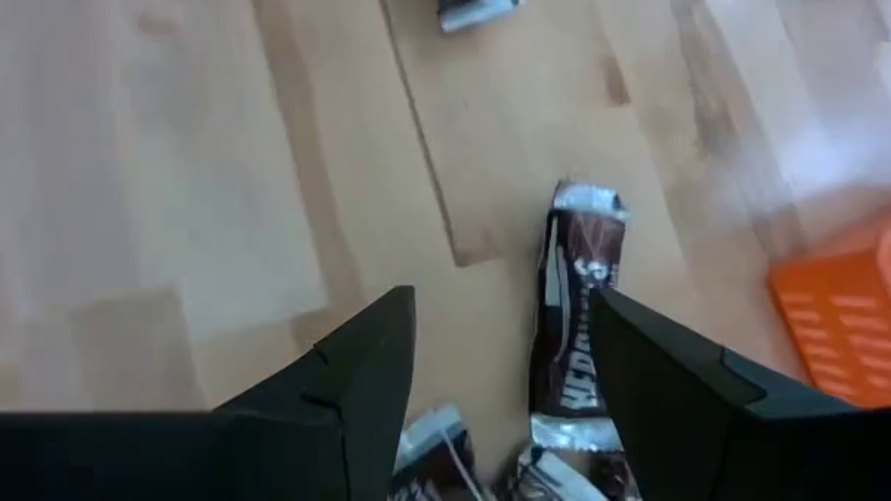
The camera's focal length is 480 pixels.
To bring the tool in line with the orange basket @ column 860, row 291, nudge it right.
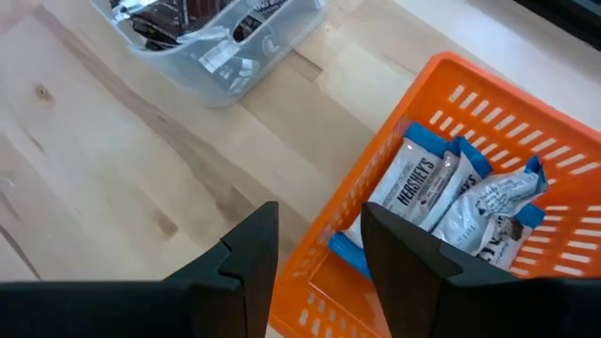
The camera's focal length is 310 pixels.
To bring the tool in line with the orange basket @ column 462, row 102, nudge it right.
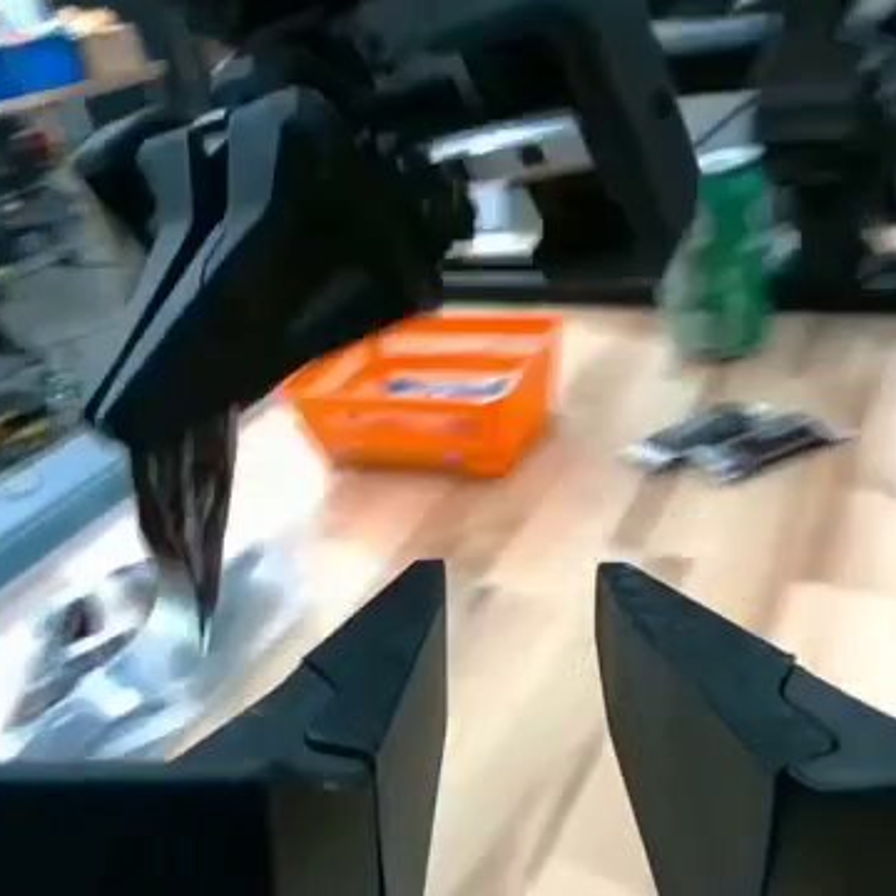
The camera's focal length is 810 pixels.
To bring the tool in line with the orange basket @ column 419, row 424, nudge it left.
